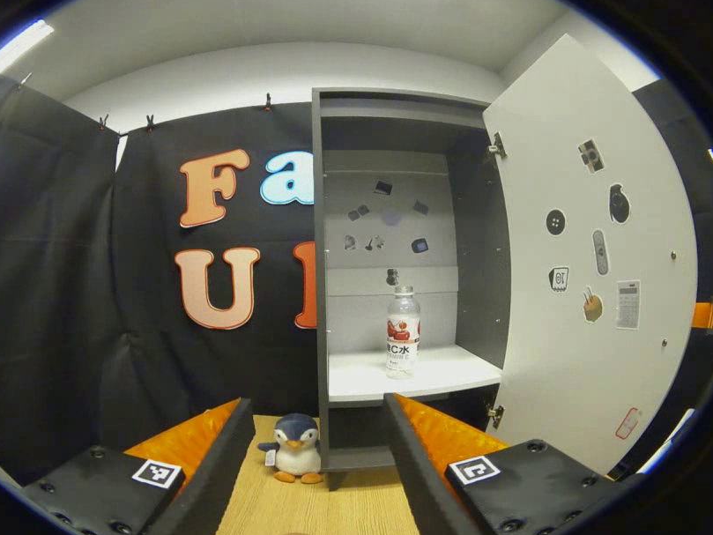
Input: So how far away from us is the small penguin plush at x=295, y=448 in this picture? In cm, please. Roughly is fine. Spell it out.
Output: fifty-one centimetres
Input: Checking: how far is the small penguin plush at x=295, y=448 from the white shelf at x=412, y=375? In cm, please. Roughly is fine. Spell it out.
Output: thirty-two centimetres
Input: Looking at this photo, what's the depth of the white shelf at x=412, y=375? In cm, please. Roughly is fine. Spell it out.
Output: fifty-three centimetres
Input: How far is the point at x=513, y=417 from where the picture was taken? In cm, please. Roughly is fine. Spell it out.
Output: forty-two centimetres
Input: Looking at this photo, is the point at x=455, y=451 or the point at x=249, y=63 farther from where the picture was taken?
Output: the point at x=249, y=63
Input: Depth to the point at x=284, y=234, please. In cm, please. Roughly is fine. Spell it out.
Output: ninety-five centimetres
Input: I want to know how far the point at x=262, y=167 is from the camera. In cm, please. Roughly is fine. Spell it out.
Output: ninety-five centimetres
